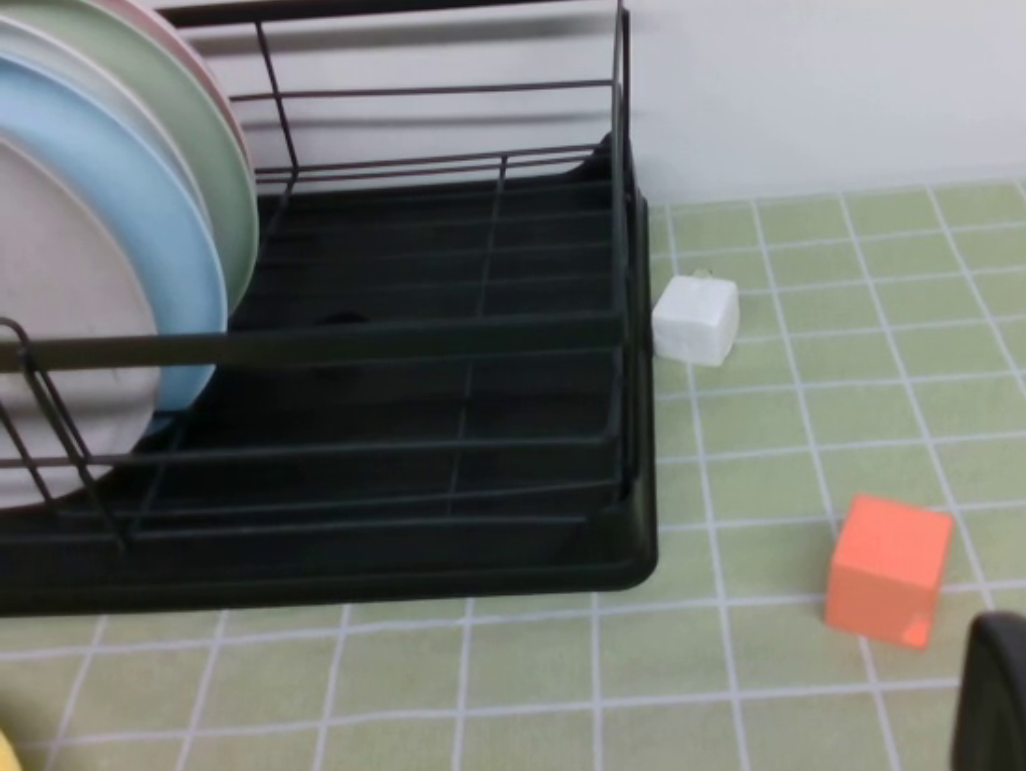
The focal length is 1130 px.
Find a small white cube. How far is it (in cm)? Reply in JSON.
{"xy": [696, 318], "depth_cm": 56.4}
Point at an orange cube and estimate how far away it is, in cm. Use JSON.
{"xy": [888, 566], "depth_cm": 41.1}
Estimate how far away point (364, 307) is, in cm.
62.1
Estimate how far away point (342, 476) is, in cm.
51.9
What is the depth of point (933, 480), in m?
0.503
